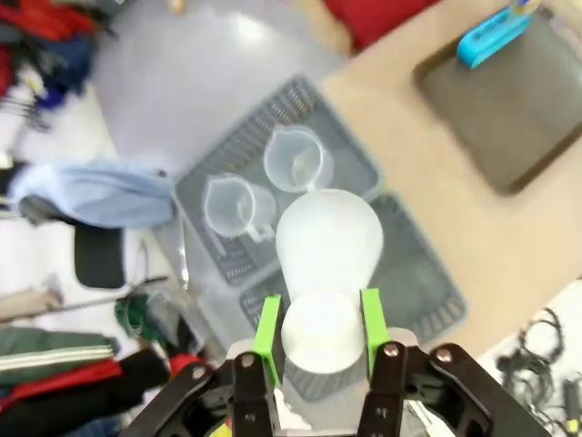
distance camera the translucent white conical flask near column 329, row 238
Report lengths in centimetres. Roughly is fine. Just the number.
19
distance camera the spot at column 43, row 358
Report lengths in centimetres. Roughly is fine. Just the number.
82
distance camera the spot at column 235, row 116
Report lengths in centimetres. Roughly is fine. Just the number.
169
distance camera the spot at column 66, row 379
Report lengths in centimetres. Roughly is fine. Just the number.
89
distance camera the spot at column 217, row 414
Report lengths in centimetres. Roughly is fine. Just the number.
10
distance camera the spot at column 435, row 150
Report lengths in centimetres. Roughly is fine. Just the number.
54
